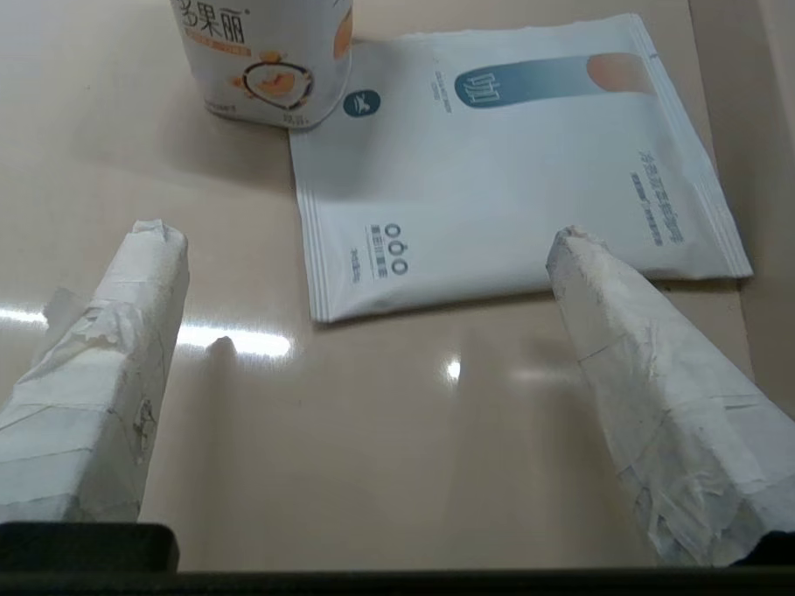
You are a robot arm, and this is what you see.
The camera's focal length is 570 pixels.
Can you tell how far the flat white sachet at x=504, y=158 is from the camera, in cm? 17.1 cm
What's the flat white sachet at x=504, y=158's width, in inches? 4.8 in
